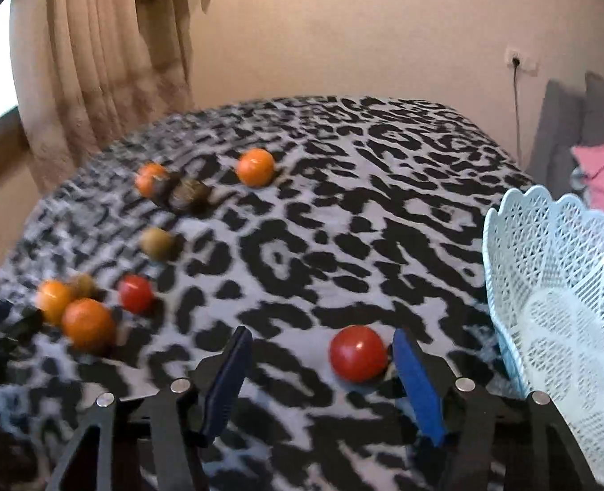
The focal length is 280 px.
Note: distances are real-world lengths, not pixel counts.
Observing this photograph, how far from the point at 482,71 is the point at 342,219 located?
119.7 centimetres

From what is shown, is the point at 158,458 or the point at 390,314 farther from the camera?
the point at 390,314

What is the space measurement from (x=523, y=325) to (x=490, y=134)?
1.25m

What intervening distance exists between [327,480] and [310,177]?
25.0 centimetres

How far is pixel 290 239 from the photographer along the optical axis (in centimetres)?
21.0

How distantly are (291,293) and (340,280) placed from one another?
0.03m

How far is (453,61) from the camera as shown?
831 mm

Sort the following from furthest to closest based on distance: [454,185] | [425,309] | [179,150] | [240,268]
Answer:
[179,150]
[454,185]
[240,268]
[425,309]

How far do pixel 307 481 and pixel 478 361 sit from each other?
4.48 inches

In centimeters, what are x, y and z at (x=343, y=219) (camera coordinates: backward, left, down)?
(-22.1, -3.3, -2.1)

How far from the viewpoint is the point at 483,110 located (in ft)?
3.02

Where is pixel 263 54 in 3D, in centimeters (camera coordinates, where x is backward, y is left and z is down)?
(-98.8, 18.2, -84.2)

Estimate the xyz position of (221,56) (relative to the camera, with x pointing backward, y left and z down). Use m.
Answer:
(-1.012, 0.385, -0.879)

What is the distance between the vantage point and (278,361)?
14.2 centimetres

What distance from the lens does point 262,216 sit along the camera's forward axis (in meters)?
0.23

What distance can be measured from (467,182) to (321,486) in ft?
0.97

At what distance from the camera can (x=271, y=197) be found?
25.4 cm

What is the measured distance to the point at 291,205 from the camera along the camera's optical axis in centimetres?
24.1

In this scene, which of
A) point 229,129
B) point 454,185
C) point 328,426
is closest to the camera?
point 328,426

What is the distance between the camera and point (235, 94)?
1.14 m

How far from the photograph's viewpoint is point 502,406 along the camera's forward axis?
5.6cm

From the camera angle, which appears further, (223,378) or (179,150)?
(179,150)

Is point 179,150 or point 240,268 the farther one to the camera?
point 179,150
